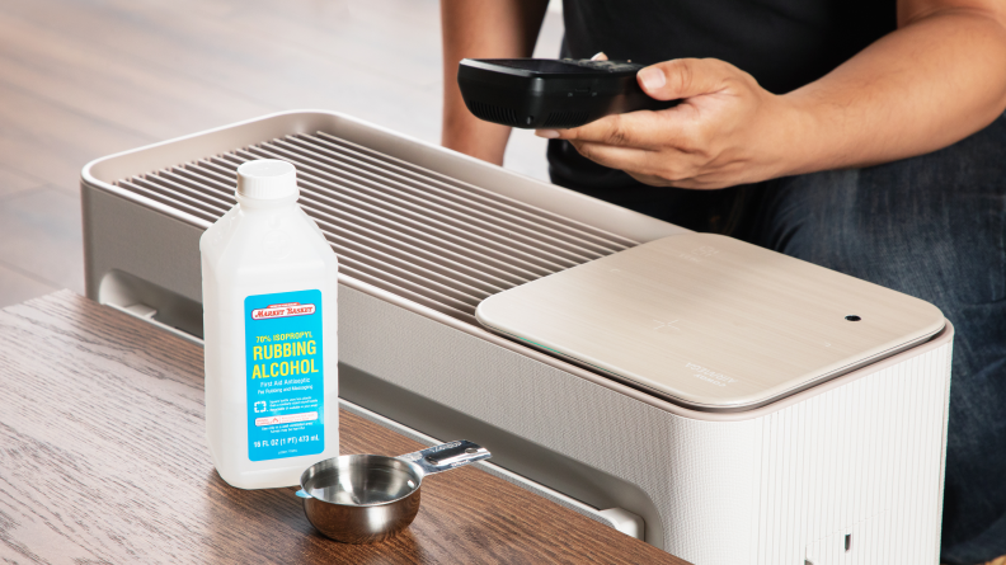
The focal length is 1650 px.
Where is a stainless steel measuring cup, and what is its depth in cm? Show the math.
Pixel: (376, 490)
Endpoints: (305, 513), (485, 450)
Size in pixels = sqrt((485 - 305)^2 + (513 - 450)^2) = 191 px
Real size ≈ 10.0 cm
Depth = focal length * real size / size in pixels = 1650 * 10.0 / 191 = 86.4 cm
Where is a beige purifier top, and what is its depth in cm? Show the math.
Pixel: (713, 321)
Endpoints: (476, 314), (941, 329)
Size in pixels = sqrt((941 - 476)^2 + (329 - 314)^2) = 465 px
Real size ≈ 28.4 cm
Depth = focal length * real size / size in pixels = 1650 * 28.4 / 465 = 100.8 cm
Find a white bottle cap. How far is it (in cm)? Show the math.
Pixel: (267, 179)
Endpoints: (238, 179), (296, 179)
Size in pixels = 296 - 238 = 58 px
Real size ≈ 3.0 cm
Depth = focal length * real size / size in pixels = 1650 * 3.0 / 58 = 85.3 cm
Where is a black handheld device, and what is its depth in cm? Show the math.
Pixel: (551, 92)
Endpoints: (457, 84), (676, 102)
Size in pixels = sqrt((676 - 457)^2 + (102 - 84)^2) = 220 px
Real size ≈ 13.3 cm
Depth = focal length * real size / size in pixels = 1650 * 13.3 / 220 = 99.8 cm
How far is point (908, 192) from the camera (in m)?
1.338
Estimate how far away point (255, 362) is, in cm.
87.4
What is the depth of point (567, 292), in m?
1.038
